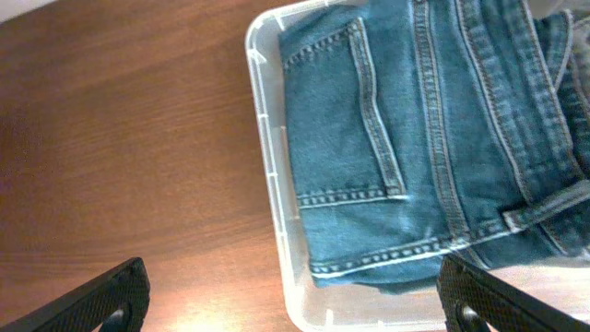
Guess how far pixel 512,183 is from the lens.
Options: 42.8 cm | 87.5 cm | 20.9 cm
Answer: 20.9 cm
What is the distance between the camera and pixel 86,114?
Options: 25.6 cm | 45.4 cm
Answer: 45.4 cm
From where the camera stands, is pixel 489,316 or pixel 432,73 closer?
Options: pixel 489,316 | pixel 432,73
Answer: pixel 489,316
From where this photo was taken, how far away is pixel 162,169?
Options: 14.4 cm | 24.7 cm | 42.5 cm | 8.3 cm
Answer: 42.5 cm
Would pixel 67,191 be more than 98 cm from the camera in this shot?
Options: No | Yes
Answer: No
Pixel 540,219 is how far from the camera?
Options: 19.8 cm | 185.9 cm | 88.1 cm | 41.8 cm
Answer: 19.8 cm
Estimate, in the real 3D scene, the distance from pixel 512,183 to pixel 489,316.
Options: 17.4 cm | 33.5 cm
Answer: 17.4 cm
